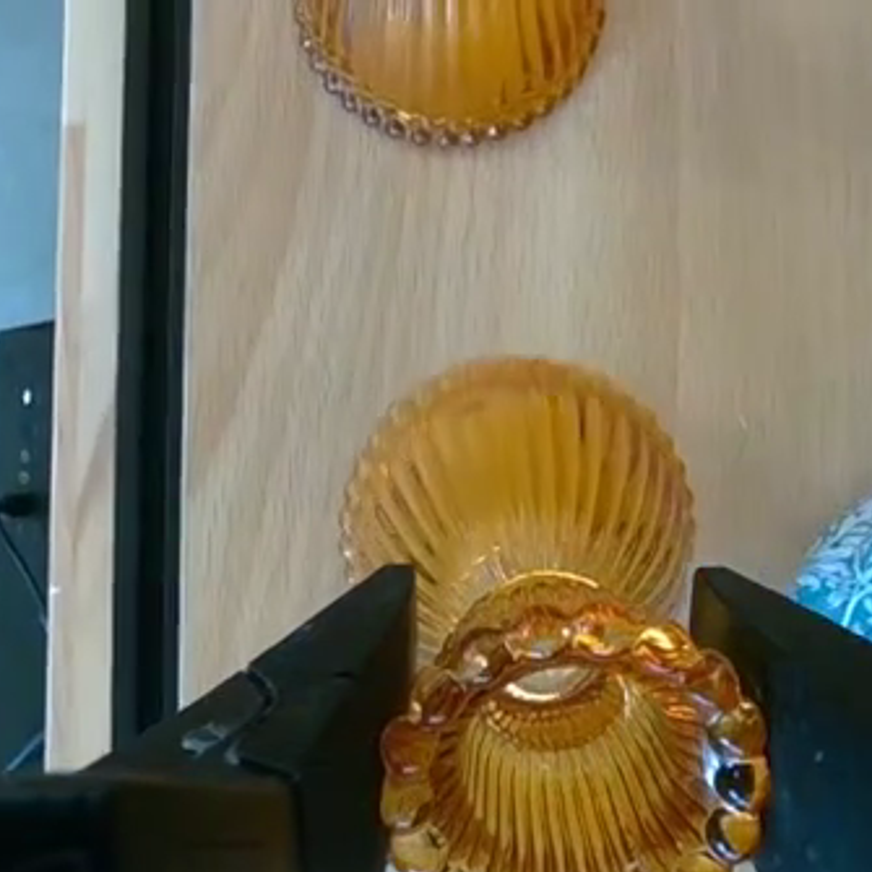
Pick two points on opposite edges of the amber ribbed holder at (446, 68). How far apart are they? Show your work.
True size ~ 5.4 cm
Edges: (318, 72), (581, 72)
Size in the image = 581 - 318 = 263 px
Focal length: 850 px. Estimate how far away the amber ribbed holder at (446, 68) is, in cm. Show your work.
Depth = focal length * true size / size in the image = 850 * 5.4 / 263 = 17.5 cm
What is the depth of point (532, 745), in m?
0.091
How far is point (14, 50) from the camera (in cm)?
106.4
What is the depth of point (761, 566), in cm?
17.3
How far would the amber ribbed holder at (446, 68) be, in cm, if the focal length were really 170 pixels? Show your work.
Depth = focal length * true size / size in the image = 170 * 5.4 / 263 = 3.5 cm
